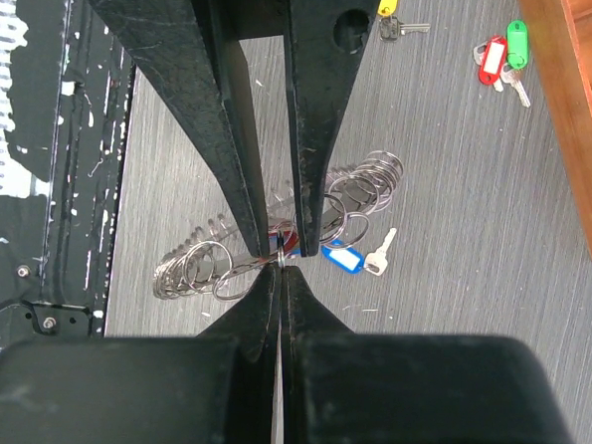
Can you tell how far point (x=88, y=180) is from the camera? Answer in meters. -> Approximately 0.365 m
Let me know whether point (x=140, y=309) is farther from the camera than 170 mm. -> Yes
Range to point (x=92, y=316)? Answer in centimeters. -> Approximately 37.6 cm
